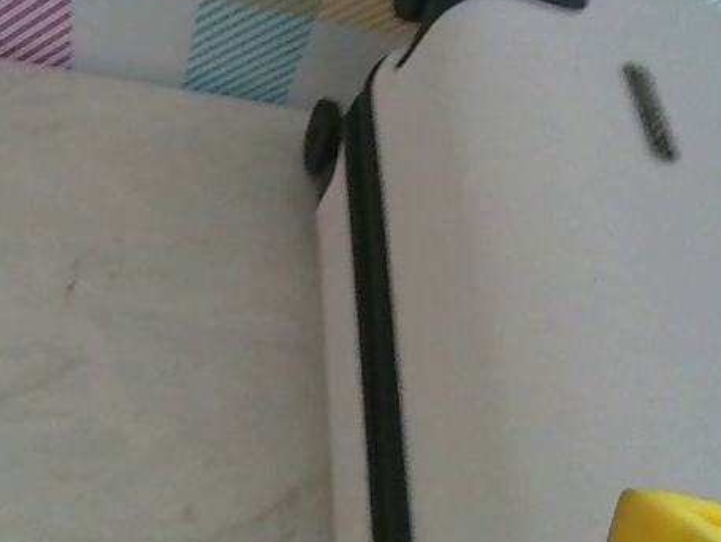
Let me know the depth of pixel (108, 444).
It's about 34.1 cm away.
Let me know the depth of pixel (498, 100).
It's about 26.7 cm away.
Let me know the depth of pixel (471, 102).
It's about 27.3 cm away.
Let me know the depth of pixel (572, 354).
It's about 21.9 cm away.
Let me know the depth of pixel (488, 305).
It's about 24.1 cm away.
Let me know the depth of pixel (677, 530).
It's about 8.1 cm away.
